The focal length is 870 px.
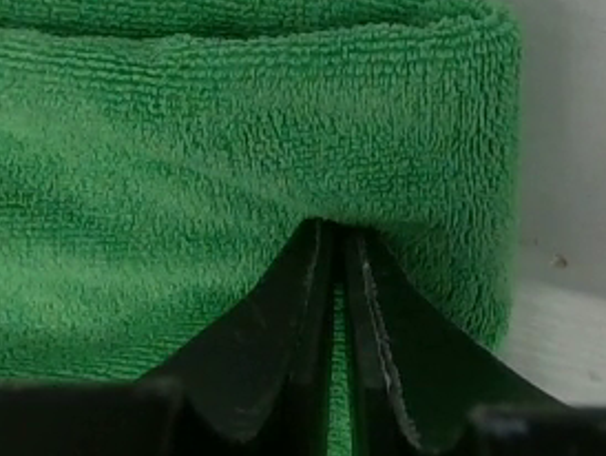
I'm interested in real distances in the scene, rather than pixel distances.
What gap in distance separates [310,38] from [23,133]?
0.193 ft

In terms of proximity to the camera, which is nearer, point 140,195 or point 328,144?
point 328,144

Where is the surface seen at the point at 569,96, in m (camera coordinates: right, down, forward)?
(0.040, -0.020, 0.126)

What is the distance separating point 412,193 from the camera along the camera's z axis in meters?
0.135

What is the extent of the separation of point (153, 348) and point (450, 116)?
0.080 m

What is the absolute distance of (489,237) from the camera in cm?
13.6

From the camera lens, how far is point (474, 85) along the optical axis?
120 millimetres

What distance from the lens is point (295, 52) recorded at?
12.7 cm

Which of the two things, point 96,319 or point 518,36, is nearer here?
point 518,36

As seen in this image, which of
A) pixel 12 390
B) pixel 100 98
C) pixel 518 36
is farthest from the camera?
pixel 100 98

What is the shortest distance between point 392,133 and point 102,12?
0.051m

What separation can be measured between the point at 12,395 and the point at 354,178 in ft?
0.338

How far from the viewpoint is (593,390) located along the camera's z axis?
0.160m

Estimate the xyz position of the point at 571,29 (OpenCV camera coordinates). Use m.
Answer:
(0.038, -0.028, 0.120)

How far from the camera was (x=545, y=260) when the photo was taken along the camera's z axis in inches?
5.74

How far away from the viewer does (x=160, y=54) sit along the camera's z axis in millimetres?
134

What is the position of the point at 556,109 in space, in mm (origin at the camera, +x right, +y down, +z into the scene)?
(38, -18, 128)

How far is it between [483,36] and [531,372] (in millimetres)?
72

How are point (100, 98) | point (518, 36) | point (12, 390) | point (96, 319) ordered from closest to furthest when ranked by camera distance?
point (12, 390) < point (518, 36) < point (100, 98) < point (96, 319)

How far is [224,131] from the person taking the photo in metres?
0.136

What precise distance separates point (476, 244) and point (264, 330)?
0.053 m

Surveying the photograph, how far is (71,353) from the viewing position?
0.180 metres

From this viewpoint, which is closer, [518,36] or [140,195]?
[518,36]
